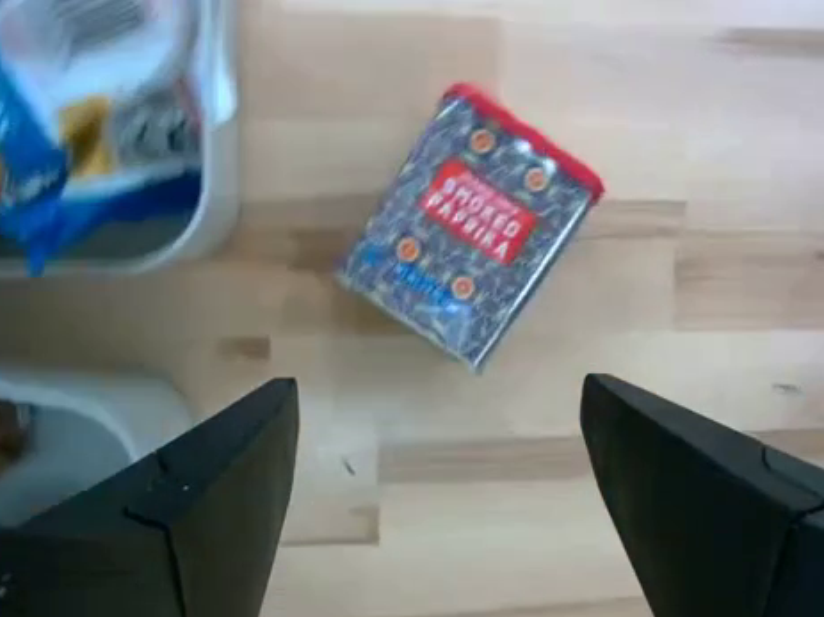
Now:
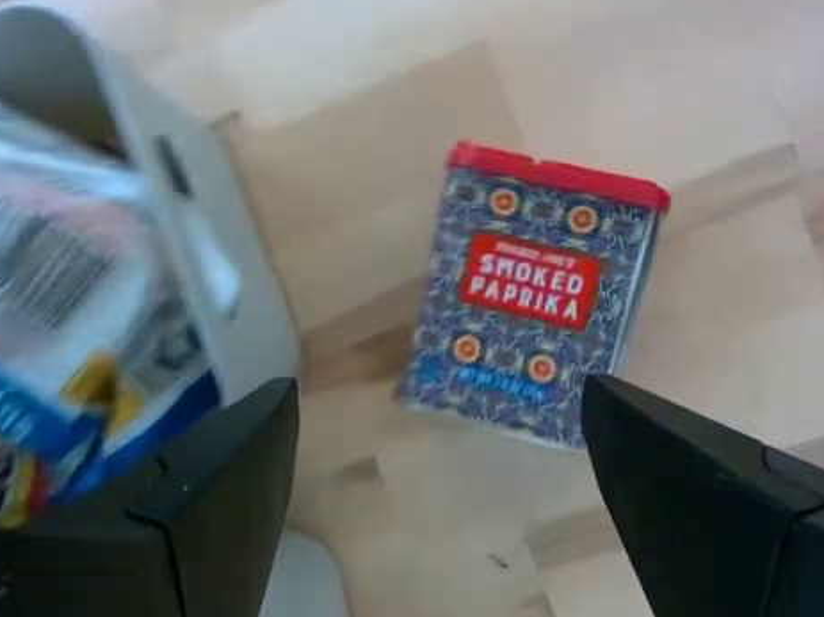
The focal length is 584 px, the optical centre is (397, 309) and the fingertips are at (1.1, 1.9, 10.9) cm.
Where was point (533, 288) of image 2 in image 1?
[478, 220]
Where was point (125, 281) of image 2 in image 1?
[150, 46]
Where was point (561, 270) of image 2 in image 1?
[505, 214]
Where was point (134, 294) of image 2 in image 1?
[151, 64]
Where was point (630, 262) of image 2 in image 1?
[560, 227]
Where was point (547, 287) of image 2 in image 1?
[490, 223]
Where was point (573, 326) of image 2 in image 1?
[499, 262]
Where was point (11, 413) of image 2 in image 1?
out of view
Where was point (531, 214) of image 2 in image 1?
[499, 160]
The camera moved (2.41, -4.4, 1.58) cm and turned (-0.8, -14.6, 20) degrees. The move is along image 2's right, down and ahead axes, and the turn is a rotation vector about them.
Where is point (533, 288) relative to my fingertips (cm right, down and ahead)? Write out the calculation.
In image 1: (478, 220)
Lens distortion: small
Corrected for the turn = (478, 220) rotated by (0.8, 14.6, -20) degrees = (595, 155)
Disparity in y = 155 - 288 = -133 px
Pixels from centre = 155 - 309 = -154 px
Depth = (focal length * move down - pixels from centre * move ahead) / disparity = (584 * (-4.4) - (-154) * 1.58) / (-133) = (-2569.6 - (-243.32)) / (-133) = -2326.28 / (-133) = 17.5 cm
Right of the camera = (x - centre x) * depth / focal length = (533 - 397) * 17.5 / 584 = 4.1 cm
Down from the camera = (y - centre y) * depth / focal length = (288 - 309) * 17.5 / 584 = -0.6 cm
Offset = (right, down, depth) - fingertips = (4.1, -0.6, 17.5) - (1.1, 1.9, 10.9) = (3.0, -2.5, 6.6) cm
Between the fingers? no
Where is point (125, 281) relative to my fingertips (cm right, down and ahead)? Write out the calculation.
In image 1: (150, 46)
Lens distortion: small
Corrected for the turn = (150, 46) rotated by (0.8, 14.6, -20) degrees = (240, 127)
Disparity in y = 127 - 281 = -154 px
Pixels from centre = 127 - 309 = -182 px
Depth = (focal length * move down - pixels from centre * move ahead) / disparity = (584 * (-4.4) - (-182) * 1.58) / (-154) = (-2569.6 - (-287.56)) / (-154) = -2282.04 / (-154) = 14.8 cm
Right of the camera = (x - centre x) * depth / focal length = (125 - 397) * 14.8 / 584 = -6.9 cm
Down from the camera = (y - centre y) * depth / focal length = (281 - 309) * 14.8 / 584 = -0.7 cm
Offset = (right, down, depth) - fingertips = (-6.9, -0.7, 14.8) - (1.1, 1.9, 10.9) = (-8.0, -2.6, 3.9) cm
Between the fingers? no
